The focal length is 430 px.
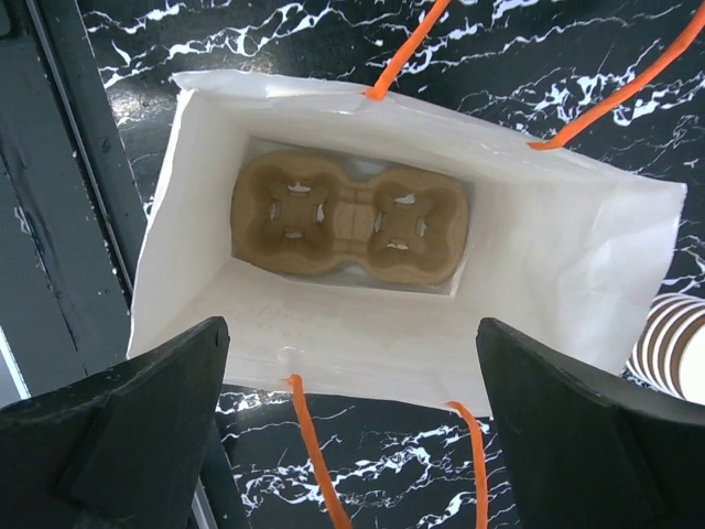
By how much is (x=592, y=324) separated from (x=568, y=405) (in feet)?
0.482

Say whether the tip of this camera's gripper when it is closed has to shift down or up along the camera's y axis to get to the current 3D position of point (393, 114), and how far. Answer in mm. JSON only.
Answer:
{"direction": "up", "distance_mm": 86}

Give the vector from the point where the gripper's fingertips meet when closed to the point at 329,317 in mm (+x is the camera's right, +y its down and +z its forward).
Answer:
(-17, 15, 155)

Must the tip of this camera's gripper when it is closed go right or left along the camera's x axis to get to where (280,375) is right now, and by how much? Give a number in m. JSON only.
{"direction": "left", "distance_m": 0.032}

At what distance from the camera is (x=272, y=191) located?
1.365ft

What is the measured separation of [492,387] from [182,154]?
139mm

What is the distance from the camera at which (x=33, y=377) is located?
1.389ft

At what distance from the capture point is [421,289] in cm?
41.0

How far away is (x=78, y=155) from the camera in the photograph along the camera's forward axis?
0.398m

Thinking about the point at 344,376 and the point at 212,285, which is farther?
the point at 212,285

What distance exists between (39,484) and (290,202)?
0.377m

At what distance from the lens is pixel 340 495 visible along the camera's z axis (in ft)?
1.608

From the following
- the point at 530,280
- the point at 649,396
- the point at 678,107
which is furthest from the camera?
the point at 678,107

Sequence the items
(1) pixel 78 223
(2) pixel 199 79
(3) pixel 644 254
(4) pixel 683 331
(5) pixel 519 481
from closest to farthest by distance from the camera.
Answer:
(5) pixel 519 481
(2) pixel 199 79
(3) pixel 644 254
(4) pixel 683 331
(1) pixel 78 223

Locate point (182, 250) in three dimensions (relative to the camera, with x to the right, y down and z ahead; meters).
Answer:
(-0.085, -0.009, 0.210)

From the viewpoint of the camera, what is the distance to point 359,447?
48.3cm

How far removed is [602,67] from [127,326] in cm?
54.9

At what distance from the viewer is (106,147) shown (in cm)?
40.2

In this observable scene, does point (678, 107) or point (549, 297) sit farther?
point (678, 107)

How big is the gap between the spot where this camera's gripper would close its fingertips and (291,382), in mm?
48

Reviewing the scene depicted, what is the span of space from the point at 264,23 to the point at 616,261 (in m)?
0.362

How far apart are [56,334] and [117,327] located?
0.057m

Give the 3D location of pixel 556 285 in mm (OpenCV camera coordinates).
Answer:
(116, 10, 248)

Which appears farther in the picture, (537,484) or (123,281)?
(123,281)

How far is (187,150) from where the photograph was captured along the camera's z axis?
0.551 feet

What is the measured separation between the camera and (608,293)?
0.675ft

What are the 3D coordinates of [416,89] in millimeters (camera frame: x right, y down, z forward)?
(59, -175, 421)
